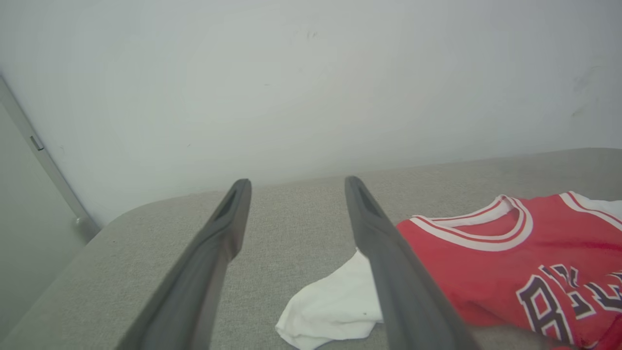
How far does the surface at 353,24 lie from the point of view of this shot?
0.484 metres

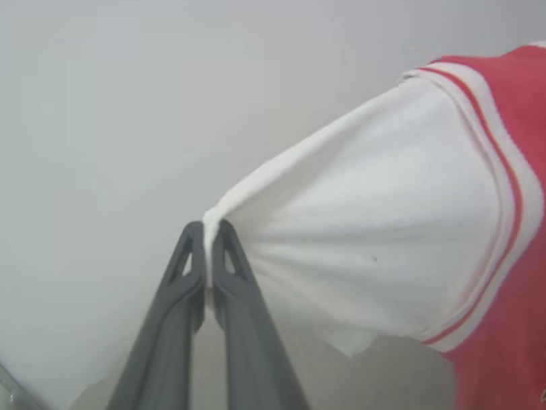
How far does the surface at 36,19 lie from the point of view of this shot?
0.405 metres

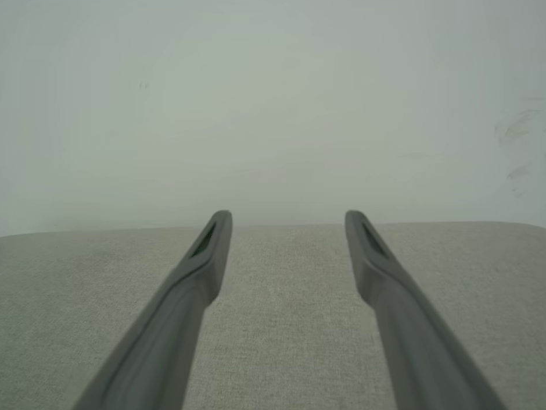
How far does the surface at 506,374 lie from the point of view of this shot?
0.207 metres

